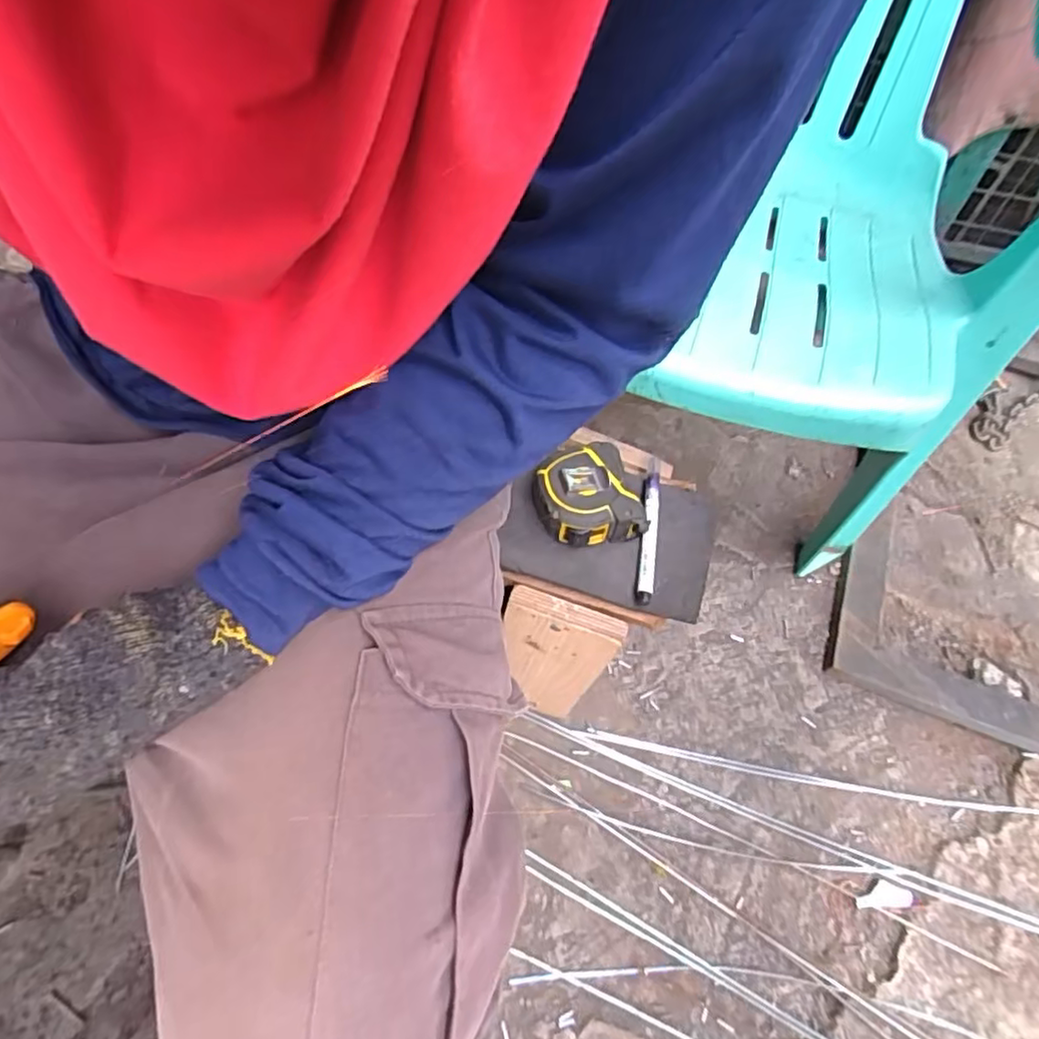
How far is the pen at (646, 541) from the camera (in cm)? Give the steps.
Opposite edges: (654, 459), (643, 606)
True span across the view ≈ 12.0 cm
Span in the image = √((654 − 643)² + (606 − 459)²) = 147 px
Focal length ≈ 640 px
Distance = focal length × true span ÷ span in the image = 640 × 12.0 ÷ 147 = 52.2 cm
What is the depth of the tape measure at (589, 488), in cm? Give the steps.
Opposite edges: (532, 496), (642, 496)
True span across the view ≈ 8.8 cm
Span in the image = 642 − 532 = 110 px
Distance = focal length × true span ÷ span in the image = 640 × 8.8 ÷ 110 = 51.2 cm
